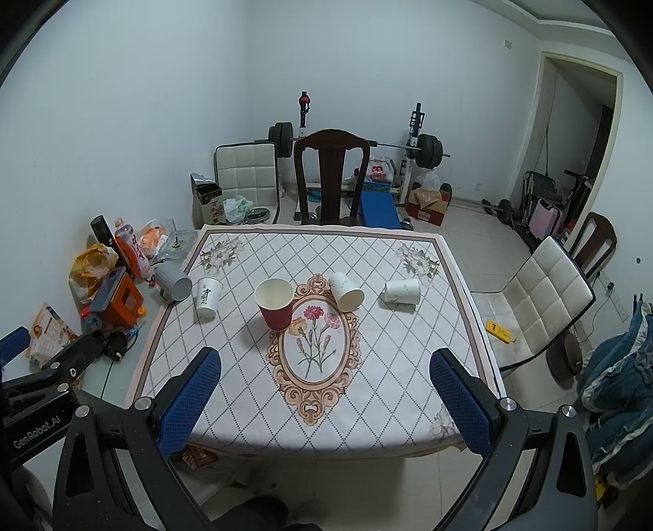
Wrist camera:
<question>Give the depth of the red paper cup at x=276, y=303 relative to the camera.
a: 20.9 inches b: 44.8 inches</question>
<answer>a: 20.9 inches</answer>
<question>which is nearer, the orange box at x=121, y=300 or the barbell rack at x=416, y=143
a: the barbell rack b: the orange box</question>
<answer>b: the orange box</answer>
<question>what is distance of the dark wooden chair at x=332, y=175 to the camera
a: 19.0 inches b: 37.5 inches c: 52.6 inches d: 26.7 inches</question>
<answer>c: 52.6 inches</answer>
